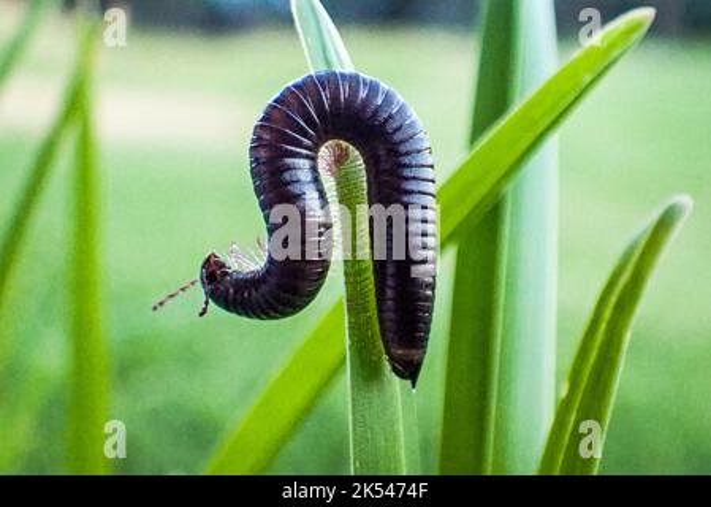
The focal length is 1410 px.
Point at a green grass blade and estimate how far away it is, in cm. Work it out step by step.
Location: (475, 175)
Opposite edges: (235, 457), (640, 10)
Size in pixels = √((640 - 235)² + (457 - 10)²) = 603 px
Physical size ≈ 4.4 cm
Distance from the camera = focal length × physical size / size in pixels = 1410 × 4.4 / 603 = 10.3 cm
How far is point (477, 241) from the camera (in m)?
0.115
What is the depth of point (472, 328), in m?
0.116
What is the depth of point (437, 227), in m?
0.105
